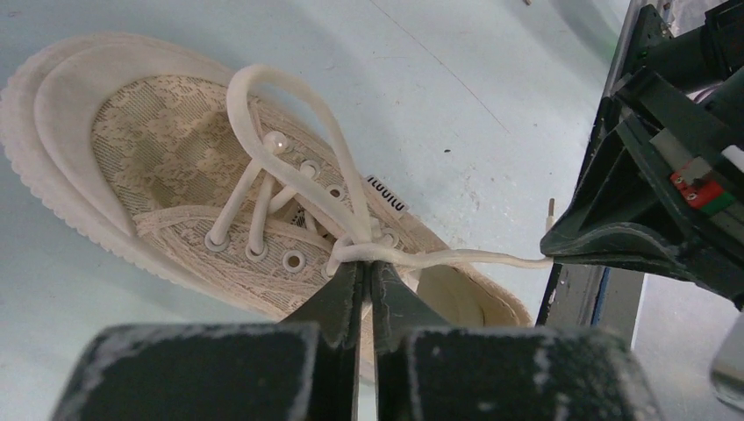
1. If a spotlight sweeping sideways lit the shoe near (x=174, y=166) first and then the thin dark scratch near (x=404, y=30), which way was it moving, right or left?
right
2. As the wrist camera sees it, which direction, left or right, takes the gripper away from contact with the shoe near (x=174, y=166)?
right
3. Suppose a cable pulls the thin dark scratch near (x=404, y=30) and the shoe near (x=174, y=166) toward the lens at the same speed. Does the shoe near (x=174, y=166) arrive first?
yes
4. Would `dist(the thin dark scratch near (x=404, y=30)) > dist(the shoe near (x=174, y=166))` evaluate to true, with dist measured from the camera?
yes
